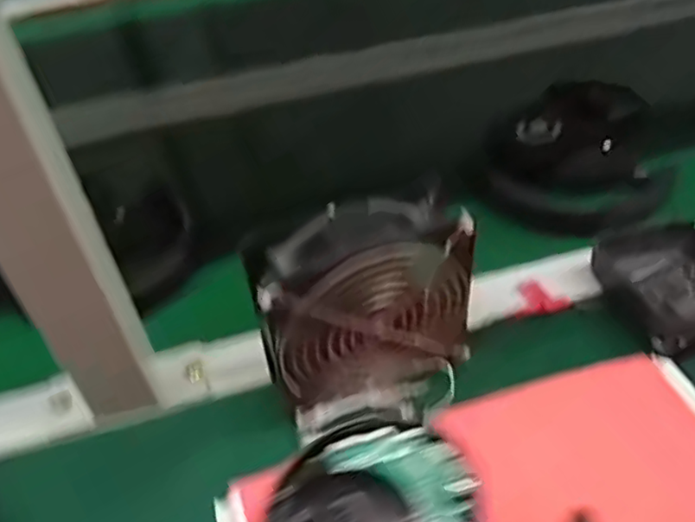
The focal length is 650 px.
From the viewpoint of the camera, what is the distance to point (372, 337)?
14.35 inches

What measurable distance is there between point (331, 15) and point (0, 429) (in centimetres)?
94.8

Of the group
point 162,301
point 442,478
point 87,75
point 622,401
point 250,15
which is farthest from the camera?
point 250,15

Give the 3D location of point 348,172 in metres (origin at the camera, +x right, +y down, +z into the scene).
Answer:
(0.002, -0.135, 0.983)

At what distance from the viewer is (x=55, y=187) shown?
28.9cm

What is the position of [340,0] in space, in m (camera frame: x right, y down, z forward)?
(-0.013, -0.457, 1.135)

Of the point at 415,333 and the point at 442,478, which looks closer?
the point at 442,478

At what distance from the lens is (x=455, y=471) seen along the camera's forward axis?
0.261 metres

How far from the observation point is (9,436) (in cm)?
39.1

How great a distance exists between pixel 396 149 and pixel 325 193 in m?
0.139

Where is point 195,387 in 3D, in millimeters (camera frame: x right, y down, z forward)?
(-98, 82, 417)

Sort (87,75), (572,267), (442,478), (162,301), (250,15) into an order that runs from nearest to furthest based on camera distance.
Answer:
(442,478) < (572,267) < (162,301) < (87,75) < (250,15)

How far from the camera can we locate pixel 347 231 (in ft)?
1.104

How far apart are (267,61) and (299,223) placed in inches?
12.38

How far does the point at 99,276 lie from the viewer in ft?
1.097

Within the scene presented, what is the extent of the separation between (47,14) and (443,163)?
608mm

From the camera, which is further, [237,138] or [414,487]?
[237,138]

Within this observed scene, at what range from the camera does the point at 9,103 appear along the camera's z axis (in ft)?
0.846

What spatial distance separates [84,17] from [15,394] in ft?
2.318

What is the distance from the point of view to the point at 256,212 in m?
1.052

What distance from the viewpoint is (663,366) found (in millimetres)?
405

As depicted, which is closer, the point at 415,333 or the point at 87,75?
the point at 415,333

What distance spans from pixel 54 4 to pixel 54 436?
751mm
